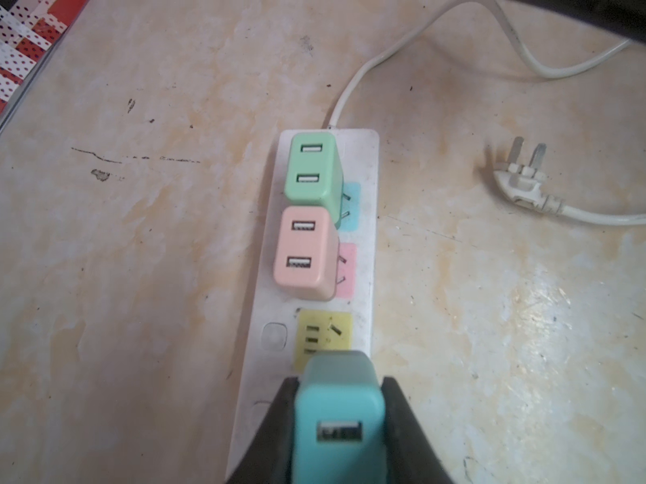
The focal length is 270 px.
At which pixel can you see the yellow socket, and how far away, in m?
(324, 331), 0.168 m

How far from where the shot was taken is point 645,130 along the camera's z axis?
192 millimetres

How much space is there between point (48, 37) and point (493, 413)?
61.6 cm

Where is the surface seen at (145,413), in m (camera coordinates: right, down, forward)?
(-0.126, 0.115, 0.205)

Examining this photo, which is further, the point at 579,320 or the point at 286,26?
the point at 286,26

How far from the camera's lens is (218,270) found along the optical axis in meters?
0.23

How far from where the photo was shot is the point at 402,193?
214 millimetres

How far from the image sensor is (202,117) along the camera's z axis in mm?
273

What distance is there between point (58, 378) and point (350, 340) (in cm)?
23.2

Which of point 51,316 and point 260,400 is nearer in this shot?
point 260,400

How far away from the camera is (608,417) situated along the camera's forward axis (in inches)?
6.03

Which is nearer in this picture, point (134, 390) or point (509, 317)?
point (509, 317)

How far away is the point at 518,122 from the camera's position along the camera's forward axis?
0.697 feet

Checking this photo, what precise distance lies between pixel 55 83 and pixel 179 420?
0.37m

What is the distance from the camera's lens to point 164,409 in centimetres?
20.3

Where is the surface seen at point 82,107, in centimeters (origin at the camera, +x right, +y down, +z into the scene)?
(-25.4, -13.5, 30.6)

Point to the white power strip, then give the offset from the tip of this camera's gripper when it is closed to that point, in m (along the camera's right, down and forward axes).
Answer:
(367,234), offset (0.025, -0.055, 0.086)

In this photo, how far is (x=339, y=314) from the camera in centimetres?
16.9

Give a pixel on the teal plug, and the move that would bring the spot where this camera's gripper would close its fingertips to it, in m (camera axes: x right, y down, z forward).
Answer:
[338, 410], offset (-0.001, -0.007, -0.020)

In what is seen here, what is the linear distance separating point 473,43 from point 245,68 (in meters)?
0.22
